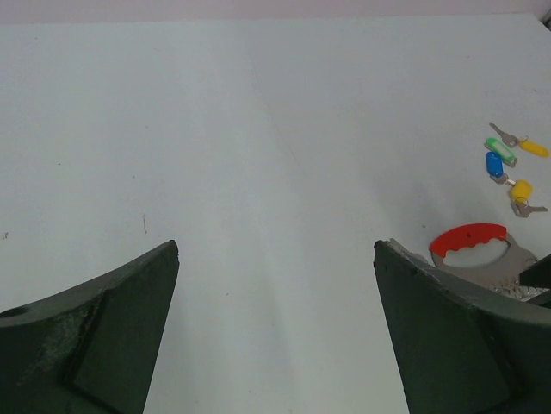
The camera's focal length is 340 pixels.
- Which is closest to the camera between point [148, 89] and point [504, 106]?
- Point [148, 89]
- What depth would a depth sensor at the camera report for point [238, 315]?
- 33.9 centimeters
- Point [504, 106] is how far from point [4, 109]?
- 75.4 centimeters
- If I'm looking through this camera, how far away is point [4, 109]?
- 42.8 centimeters
